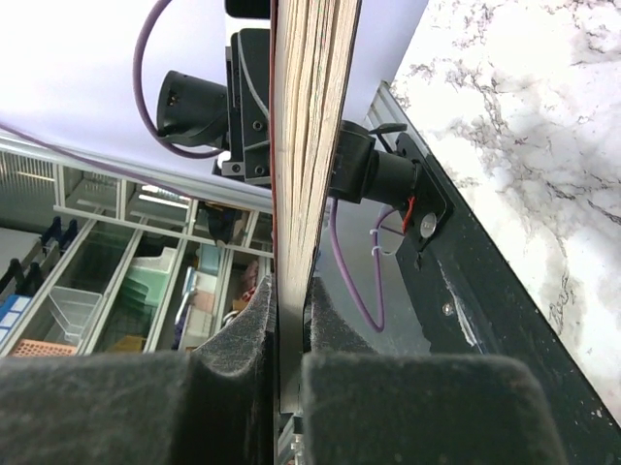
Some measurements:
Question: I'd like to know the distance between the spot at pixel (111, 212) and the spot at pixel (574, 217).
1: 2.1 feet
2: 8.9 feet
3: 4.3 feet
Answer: 2

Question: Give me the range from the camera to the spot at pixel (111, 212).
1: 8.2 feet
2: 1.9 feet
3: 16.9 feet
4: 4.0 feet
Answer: 1

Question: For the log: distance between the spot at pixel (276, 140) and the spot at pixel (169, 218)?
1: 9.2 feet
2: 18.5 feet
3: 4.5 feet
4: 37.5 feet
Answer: 1

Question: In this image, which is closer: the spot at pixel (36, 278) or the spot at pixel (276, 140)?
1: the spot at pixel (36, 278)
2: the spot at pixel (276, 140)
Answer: 2

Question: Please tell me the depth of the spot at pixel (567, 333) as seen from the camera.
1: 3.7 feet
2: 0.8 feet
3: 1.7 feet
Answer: 2

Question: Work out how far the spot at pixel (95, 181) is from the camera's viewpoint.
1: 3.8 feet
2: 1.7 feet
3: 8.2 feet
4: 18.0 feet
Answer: 3

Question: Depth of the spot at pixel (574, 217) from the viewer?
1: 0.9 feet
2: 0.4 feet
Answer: 1

